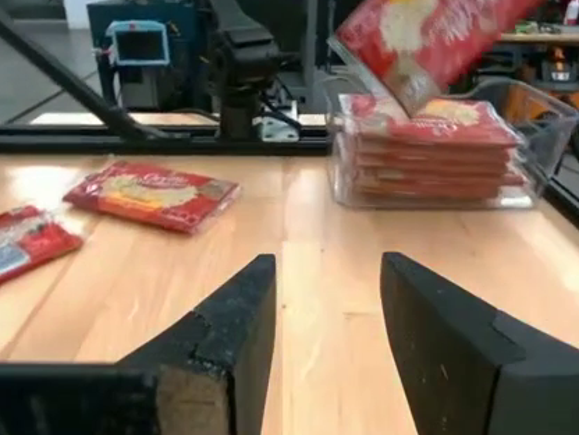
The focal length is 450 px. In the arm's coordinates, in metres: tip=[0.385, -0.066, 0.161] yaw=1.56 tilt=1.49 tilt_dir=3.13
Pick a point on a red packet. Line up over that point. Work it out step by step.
Red packet: at (162, 197)
Spot straight below the gripper: below the picture
Error right in the picture: about -0.140 m
Error up in the picture: about 0.340 m
Picture right, in the arm's axes = (cos(yaw), sin(yaw)) = (cos(1.56), sin(1.56)) = (0.011, 1.000)
Picture up, in the arm's axes = (-sin(yaw), cos(yaw)) = (-1.000, 0.011)
Move = error right * picture right + error up * picture up = -0.140 * (0.011, 1.000) + 0.340 * (-1.000, 0.011) = (-0.342, -0.136) m
Goal = tip + move = (0.385, -0.066) + (-0.342, -0.136) = (0.043, -0.202) m
Distance to move = sqrt((-0.342)^2 + (-0.136)^2) = 0.368 m
Lined up before the move (within 0.02 m)? 0.368 >= 0.02, so no
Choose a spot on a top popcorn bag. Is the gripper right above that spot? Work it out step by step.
Top popcorn bag: at (422, 28)
Spot straight below the gripper: below the picture
Error right in the picture: about 0.093 m
Error up in the picture: about 0.265 m
Picture right, in the arm's axes = (cos(yaw), sin(yaw)) = (cos(1.56), sin(1.56)) = (0.011, 1.000)
Picture up, in the arm's axes = (-sin(yaw), cos(yaw)) = (-1.000, 0.011)
Move = error right * picture right + error up * picture up = 0.093 * (0.011, 1.000) + 0.265 * (-1.000, 0.011) = (-0.264, 0.096) m
Goal = tip + move = (0.385, -0.066) + (-0.264, 0.096) = (0.121, 0.030) m
Distance to move = sqrt((-0.264)^2 + 0.096^2) = 0.281 m
Lined up (within 0.02 m)? 0.281 >= 0.02, so no
